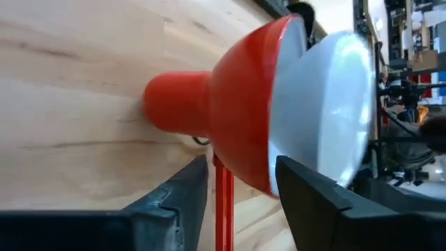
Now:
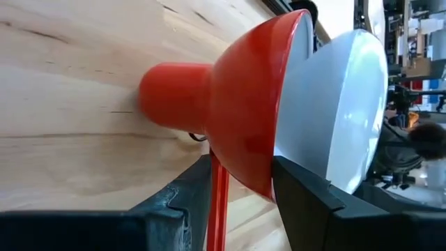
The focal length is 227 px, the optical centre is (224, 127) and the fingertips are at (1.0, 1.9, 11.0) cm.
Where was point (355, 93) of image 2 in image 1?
[341, 89]
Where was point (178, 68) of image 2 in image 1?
[179, 76]
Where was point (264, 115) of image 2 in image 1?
[258, 114]
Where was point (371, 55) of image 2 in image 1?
[354, 55]
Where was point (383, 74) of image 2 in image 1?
[366, 71]
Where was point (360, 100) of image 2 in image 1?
[346, 96]
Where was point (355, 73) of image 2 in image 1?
[340, 72]
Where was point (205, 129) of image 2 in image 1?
[206, 132]
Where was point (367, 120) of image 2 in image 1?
[354, 115]
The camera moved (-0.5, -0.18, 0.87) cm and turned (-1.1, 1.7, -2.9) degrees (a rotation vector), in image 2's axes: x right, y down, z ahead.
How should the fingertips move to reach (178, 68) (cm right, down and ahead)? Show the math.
Match in image 1: (179, 76)
Lens distortion: small
Corrected for the turn = (179, 76) rotated by (1.1, -1.7, 2.9) degrees = (175, 69)
Parallax in x = 175 - 178 = -3 px, too small to triangulate
Depth by eye: about 17.7 cm
Right of the camera = (x - centre x) * depth / focal length = (178 - 224) * 17.7 / 227 = -3.6 cm
Down from the camera = (y - centre y) * depth / focal length = (68 - 127) * 17.7 / 227 = -4.6 cm
From the fingertips = (right, down, depth) - fingertips = (-3.6, -4.6, 17.7) - (1.0, 1.9, 11.0) = (-4.6, -6.5, 6.7) cm
Would closing now pinch that exact spot? no
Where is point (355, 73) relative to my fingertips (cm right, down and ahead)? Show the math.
Match in image 1: (340, 72)
Lens distortion: small
Corrected for the turn = (340, 72) rotated by (1.1, -1.7, 2.9) degrees = (335, 74)
Parallax in x = 335 - 355 = -20 px
Pixels from centre = 335 - 224 = 111 px
Depth = (focal length * move right - pixels from centre * move ahead) / parallax = (227 * (-0.5) - 111 * 0.87) / (-20) = (-113.5 - 96.57) / (-20) = -210.07 / (-20) = 10.5 cm
Right of the camera = (x - centre x) * depth / focal length = (355 - 224) * 10.5 / 227 = 6.1 cm
Down from the camera = (y - centre y) * depth / focal length = (73 - 127) * 10.5 / 227 = -2.5 cm
From the fingertips = (right, down, depth) - fingertips = (6.1, -2.5, 10.5) - (1.0, 1.9, 11.0) = (5.1, -4.4, -0.5) cm
Would closing now pinch that exact spot? no
